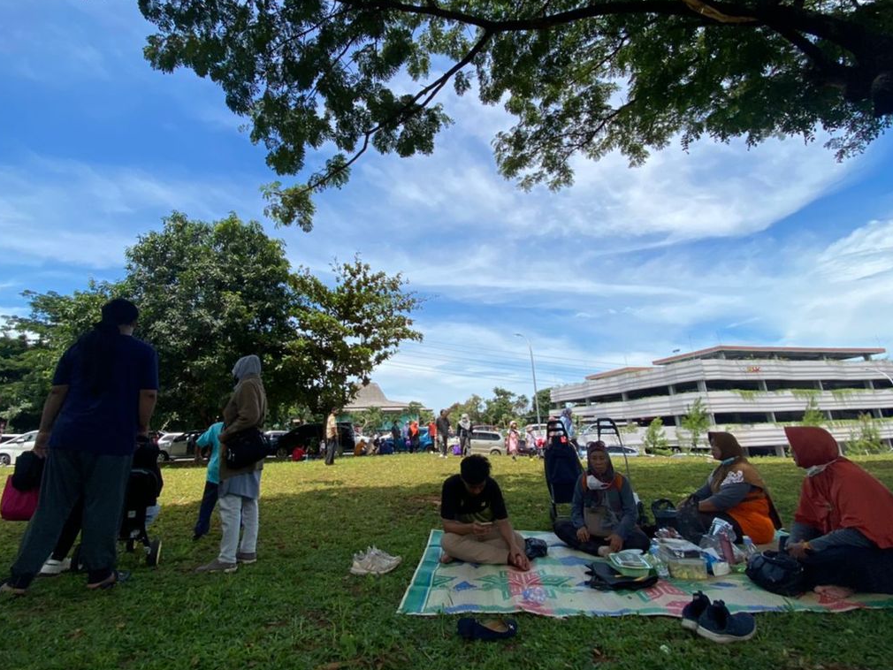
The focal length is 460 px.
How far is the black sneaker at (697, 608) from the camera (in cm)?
275.2
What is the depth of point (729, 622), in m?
2.59
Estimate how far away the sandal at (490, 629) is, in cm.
262.7
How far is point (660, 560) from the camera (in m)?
3.69
